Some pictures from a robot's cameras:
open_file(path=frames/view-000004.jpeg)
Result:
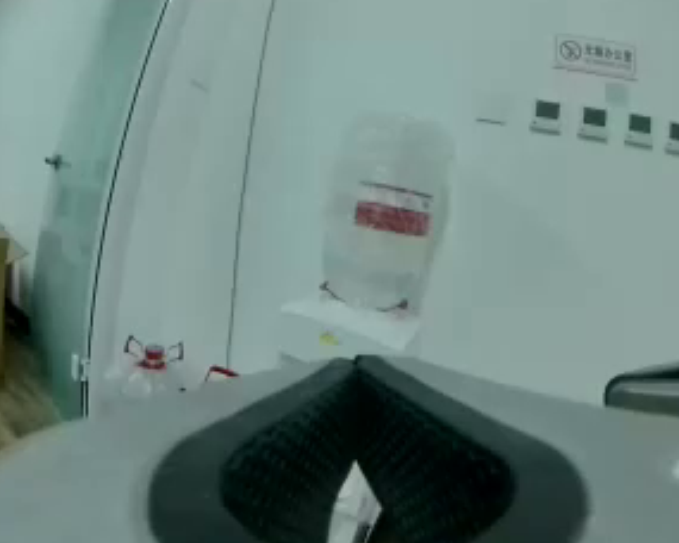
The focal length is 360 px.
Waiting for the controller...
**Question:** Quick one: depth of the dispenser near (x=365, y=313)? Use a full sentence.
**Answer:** From where the picture was taken, the dispenser near (x=365, y=313) is about 86.7 centimetres away.

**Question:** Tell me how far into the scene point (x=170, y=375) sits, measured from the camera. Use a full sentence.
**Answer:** From the look of it, point (x=170, y=375) is 115.7 centimetres from the camera.

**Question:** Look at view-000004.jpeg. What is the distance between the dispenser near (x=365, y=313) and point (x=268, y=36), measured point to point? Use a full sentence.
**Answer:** The dispenser near (x=365, y=313) and point (x=268, y=36) are 101.3 centimetres apart.

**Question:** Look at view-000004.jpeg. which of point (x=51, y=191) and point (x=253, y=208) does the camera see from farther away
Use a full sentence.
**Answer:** Measured from the camera, the farther of point (x=51, y=191) and point (x=253, y=208) is point (x=51, y=191).

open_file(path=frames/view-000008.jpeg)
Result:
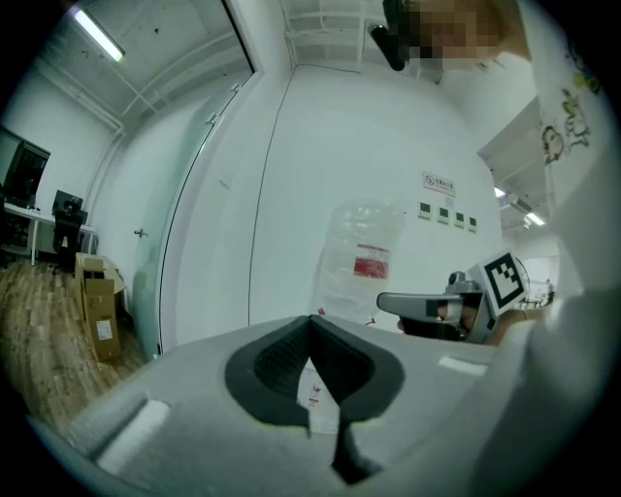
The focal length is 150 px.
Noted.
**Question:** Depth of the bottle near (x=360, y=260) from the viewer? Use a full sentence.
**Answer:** From where the picture was taken, the bottle near (x=360, y=260) is about 44.4 centimetres away.

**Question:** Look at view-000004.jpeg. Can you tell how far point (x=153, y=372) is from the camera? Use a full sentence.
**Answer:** The range from the camera to point (x=153, y=372) is 111.6 centimetres.

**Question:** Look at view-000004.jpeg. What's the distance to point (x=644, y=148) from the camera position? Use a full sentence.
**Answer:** Measured from the camera, point (x=644, y=148) is 75.3 centimetres away.

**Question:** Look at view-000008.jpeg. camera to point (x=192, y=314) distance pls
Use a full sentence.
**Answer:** The depth at point (x=192, y=314) is 64.7 centimetres.

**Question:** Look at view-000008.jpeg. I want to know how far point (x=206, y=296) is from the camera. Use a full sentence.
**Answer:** From where the picture was taken, point (x=206, y=296) is about 75.4 centimetres away.

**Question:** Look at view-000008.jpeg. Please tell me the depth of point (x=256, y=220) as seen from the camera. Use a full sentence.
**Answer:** The range from the camera to point (x=256, y=220) is 77.4 centimetres.

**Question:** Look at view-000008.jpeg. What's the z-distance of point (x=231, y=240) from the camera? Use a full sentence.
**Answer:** Looking through the camera, point (x=231, y=240) is about 77.7 centimetres away.

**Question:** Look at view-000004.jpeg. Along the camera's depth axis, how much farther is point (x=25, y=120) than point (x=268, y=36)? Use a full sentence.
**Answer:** The depth of point (x=25, y=120) exceeds that of point (x=268, y=36) by 62.6 centimetres.

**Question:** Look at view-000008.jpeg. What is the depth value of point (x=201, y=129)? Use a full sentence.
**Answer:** The estimated depth of point (x=201, y=129) from the camera is 58.4 centimetres.

